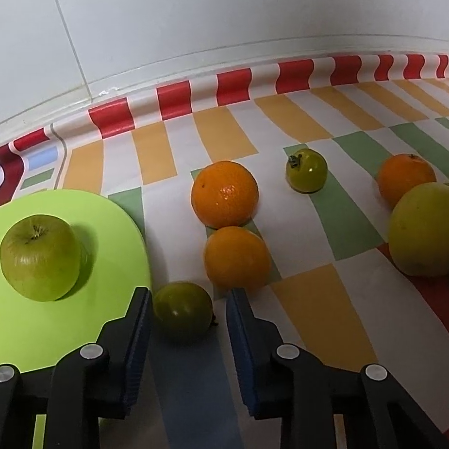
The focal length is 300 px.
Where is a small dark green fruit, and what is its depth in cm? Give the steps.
Position in the image: (184, 311)
Edges: (178, 281), (188, 344)
Size in pixels = sqrt((188 - 178)**2 + (344 - 281)**2) = 64 px
Actual size ~ 2.9 cm
Depth = focal length * actual size / size in pixels = 300 * 2.9 / 64 = 13.6 cm
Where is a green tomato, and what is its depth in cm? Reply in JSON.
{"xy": [306, 171], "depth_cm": 17.8}
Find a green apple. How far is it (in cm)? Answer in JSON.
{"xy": [41, 256], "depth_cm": 13.8}
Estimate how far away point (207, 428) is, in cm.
10.3
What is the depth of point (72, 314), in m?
0.151
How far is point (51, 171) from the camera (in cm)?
29.2
